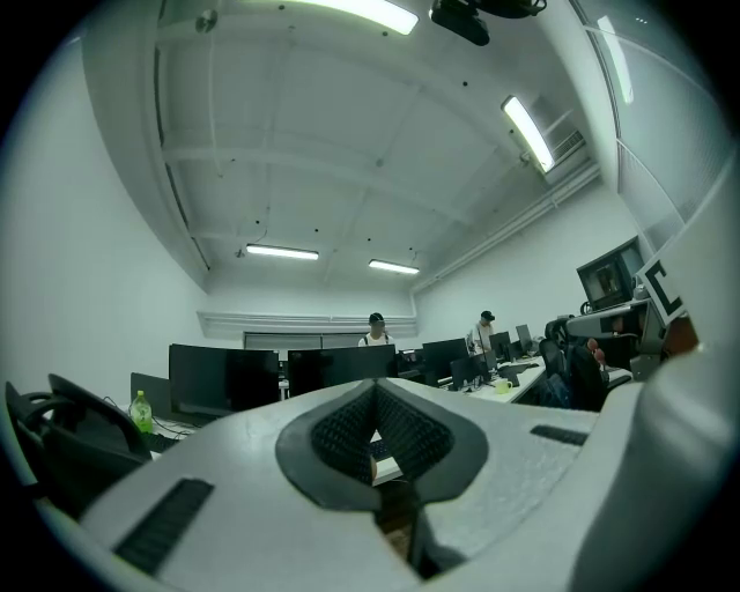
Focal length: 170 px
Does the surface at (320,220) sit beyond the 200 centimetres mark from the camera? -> Yes.
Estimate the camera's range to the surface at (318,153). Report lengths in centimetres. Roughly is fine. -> Around 183 centimetres.
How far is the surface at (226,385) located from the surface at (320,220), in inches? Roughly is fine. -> Around 114 inches.
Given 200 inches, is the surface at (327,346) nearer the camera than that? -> Yes.
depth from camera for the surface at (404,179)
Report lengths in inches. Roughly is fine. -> Around 92 inches.
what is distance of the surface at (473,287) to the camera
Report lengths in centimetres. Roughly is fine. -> Around 350 centimetres.
